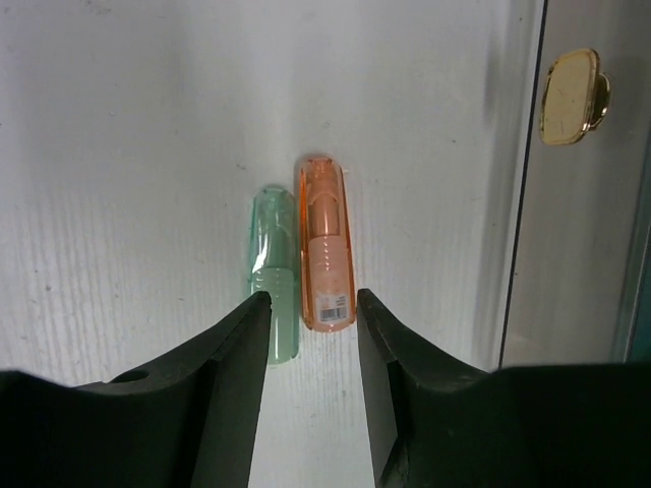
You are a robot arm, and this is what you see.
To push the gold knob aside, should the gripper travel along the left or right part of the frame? Right.
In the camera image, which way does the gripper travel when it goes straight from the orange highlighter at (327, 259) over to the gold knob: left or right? Right.
